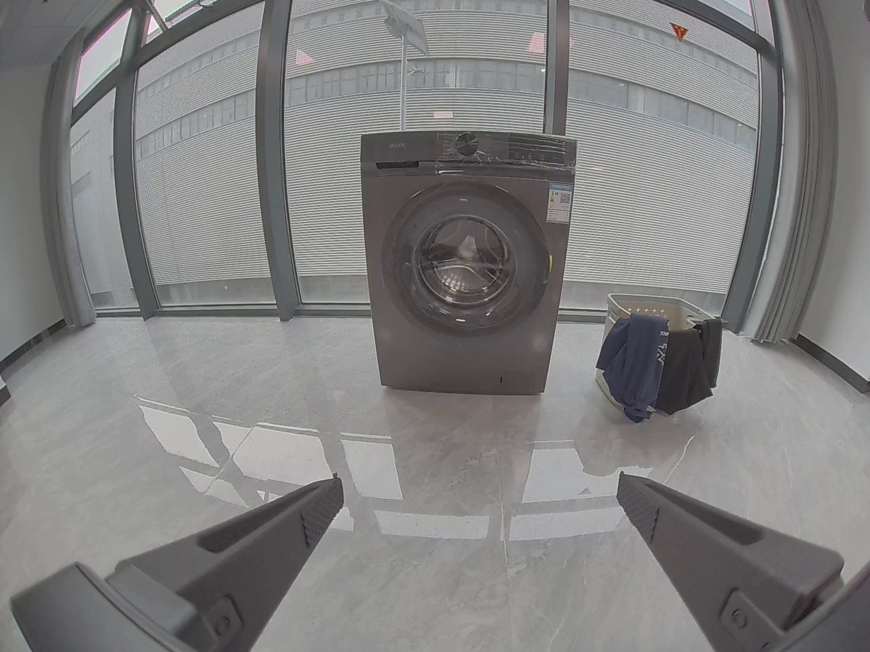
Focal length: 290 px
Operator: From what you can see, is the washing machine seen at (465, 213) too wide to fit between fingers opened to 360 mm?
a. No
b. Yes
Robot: b.
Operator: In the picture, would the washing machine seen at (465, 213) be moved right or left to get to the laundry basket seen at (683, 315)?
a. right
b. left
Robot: a.
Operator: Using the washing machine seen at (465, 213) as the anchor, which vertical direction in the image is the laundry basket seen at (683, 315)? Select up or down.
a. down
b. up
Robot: a.
